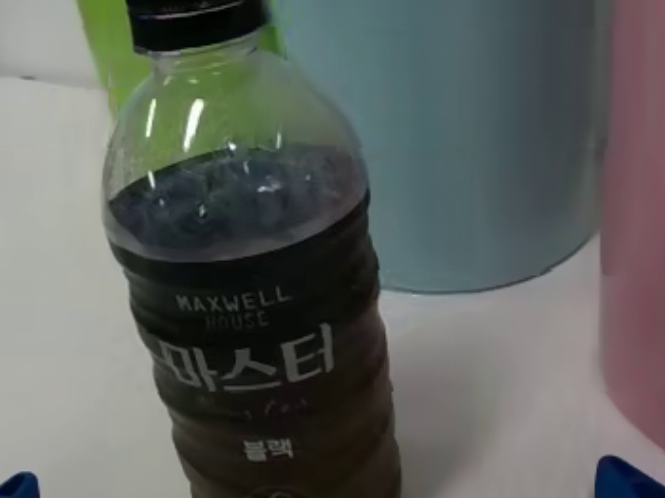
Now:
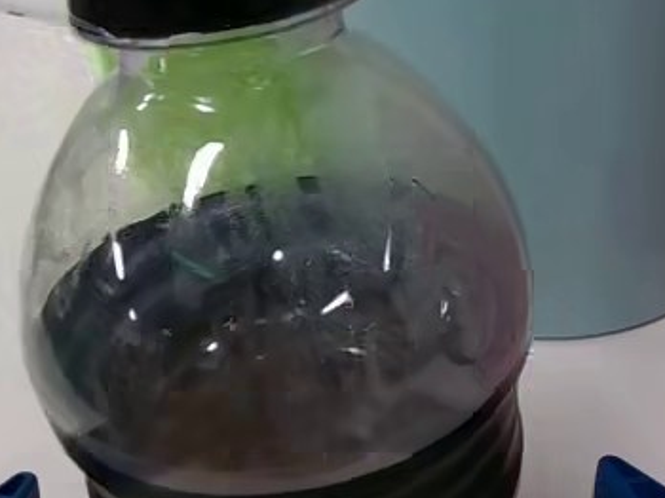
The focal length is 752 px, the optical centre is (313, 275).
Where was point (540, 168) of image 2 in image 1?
[433, 162]
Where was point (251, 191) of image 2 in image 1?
[218, 127]
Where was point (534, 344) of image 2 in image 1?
[444, 298]
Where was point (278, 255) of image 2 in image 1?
[230, 149]
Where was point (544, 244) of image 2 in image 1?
[442, 219]
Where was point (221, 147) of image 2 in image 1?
[202, 101]
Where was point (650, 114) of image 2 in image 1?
[503, 121]
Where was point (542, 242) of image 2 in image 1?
[441, 217]
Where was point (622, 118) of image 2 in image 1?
[484, 124]
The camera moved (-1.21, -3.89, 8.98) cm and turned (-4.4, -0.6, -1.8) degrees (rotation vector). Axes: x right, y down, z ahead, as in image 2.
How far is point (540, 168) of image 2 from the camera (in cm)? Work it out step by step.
Match in image 1: (433, 162)
Lens distortion: small
Corrected for the turn = (433, 162) rotated by (4.4, 0.6, 1.8) degrees = (447, 106)
Shift in x = 447 − 540 = -93 px
Pixels from centre = 447 − 313 = 134 px
Depth = (focal length × move right − pixels from centre × move ahead) / shift = (752 × (-1.21) − 134 × 8.98) / (-93) = (-909.92 − 1203.32) / (-93) = -2113.24 / (-93) = 22.7 cm
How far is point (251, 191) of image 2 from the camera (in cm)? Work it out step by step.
Match in image 1: (218, 127)
Lens distortion: small
Corrected for the turn = (218, 127) rotated by (4.4, 0.6, 1.8) degrees = (230, 63)
Shift in y = 63 − 191 = -128 px
Pixels from centre = 63 − 275 = -212 px
Depth = (focal length × move down − pixels from centre × move ahead) / shift = (752 × (-3.89) − (-212) × 8.98) / (-128) = (-2925.28 − (-1903.76)) / (-128) = -1021.52 / (-128) = 8.0 cm
